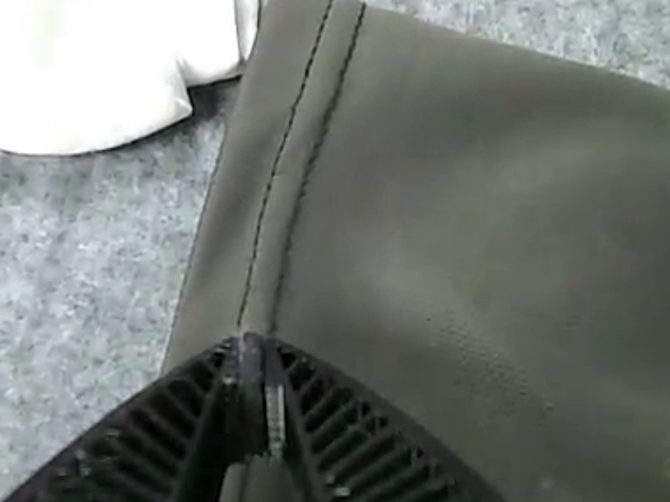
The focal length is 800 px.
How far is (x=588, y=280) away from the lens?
0.15 m

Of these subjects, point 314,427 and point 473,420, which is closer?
point 314,427

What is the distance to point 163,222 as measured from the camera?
0.16 meters

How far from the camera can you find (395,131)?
154 mm

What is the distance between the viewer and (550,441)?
0.481 ft

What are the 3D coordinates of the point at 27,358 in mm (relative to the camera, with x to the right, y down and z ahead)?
(-58, 20, 150)

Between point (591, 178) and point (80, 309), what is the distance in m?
0.10

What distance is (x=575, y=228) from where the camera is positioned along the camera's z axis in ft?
0.51

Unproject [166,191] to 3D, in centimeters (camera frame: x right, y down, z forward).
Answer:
(-3.4, -1.2, 15.9)

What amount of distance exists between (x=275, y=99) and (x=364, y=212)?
27 millimetres

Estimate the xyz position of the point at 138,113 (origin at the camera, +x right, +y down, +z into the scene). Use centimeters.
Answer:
(-3.7, -2.6, 14.8)

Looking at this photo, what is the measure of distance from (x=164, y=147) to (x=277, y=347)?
5.6 cm

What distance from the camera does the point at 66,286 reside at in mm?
153

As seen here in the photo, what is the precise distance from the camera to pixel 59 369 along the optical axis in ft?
0.49

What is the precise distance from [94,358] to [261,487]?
40 mm

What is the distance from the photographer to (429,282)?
0.15 m

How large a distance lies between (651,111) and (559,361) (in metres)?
0.05

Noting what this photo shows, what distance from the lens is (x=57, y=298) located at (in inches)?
6.02

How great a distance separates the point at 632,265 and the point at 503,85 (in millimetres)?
42

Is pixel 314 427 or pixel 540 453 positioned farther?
pixel 540 453

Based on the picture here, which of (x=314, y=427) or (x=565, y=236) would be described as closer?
(x=314, y=427)
